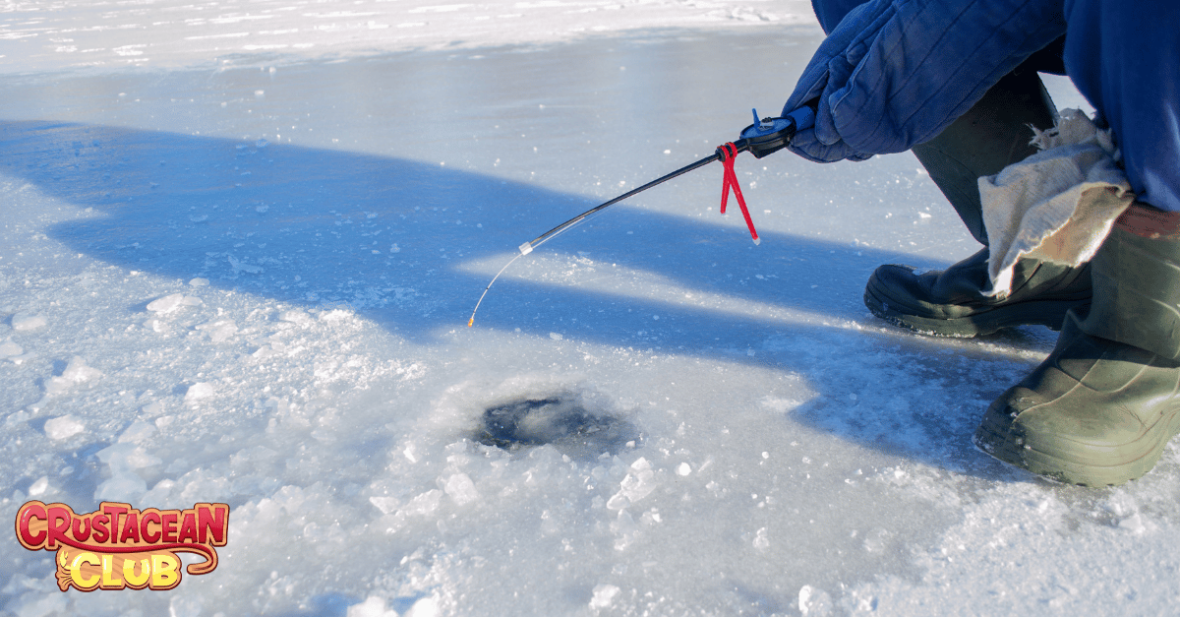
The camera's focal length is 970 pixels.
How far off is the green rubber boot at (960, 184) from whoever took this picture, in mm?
Around 1270 millimetres
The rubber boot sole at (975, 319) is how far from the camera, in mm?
Around 1291 millimetres
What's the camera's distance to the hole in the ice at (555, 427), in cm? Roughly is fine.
Around 114 centimetres
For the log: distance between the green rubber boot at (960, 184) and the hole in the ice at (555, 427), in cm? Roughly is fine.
Around 62 centimetres
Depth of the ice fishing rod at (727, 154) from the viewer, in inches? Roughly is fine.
Around 46 inches
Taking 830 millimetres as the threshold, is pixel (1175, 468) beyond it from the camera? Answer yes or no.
Yes
